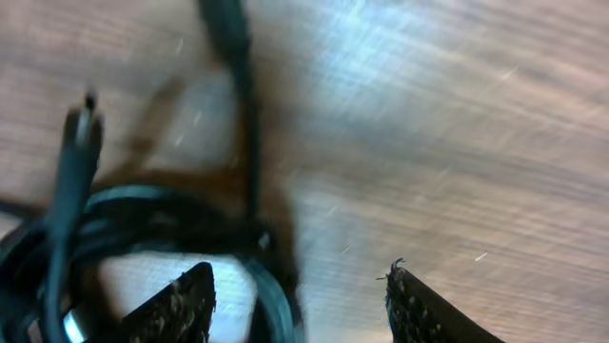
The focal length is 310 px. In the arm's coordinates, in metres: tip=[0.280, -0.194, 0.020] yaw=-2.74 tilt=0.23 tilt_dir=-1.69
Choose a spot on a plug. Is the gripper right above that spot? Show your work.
Plug: at (80, 133)
Spot straight below the gripper: (294, 238)
Offset right in the picture ≈ -0.072 m
Offset up in the picture ≈ 0.043 m
Picture right, in the arm's axes = (cos(yaw), sin(yaw)) = (cos(-2.74), sin(-2.74)) = (-0.920, -0.391)
Picture up, in the arm's axes = (-sin(yaw), cos(yaw)) = (0.391, -0.920)
Move = offset right × picture right + offset up × picture up = -0.072 × (-0.920, -0.391) + 0.043 × (0.391, -0.920) = (0.083, -0.011) m
New position = tip + move = (0.280, -0.194) + (0.083, -0.011) = (0.363, -0.205) m
Length of the move = √(0.083² + (-0.011)²) = 0.084 m
Lined up (within 0.02 m)? 0.084 ≥ 0.02, so no
